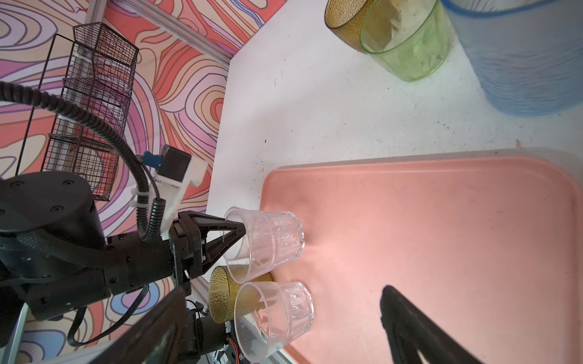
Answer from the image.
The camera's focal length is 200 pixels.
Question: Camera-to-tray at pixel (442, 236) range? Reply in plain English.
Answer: In this image, the depth of the tray at pixel (442, 236) is roughly 200 millimetres.

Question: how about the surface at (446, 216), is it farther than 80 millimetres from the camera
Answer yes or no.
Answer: Yes

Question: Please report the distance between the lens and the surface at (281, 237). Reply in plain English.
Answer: Along the camera's viewing axis, the surface at (281, 237) is 271 millimetres out.

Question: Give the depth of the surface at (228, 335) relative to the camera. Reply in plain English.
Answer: The distance from the camera to the surface at (228, 335) is 432 millimetres.

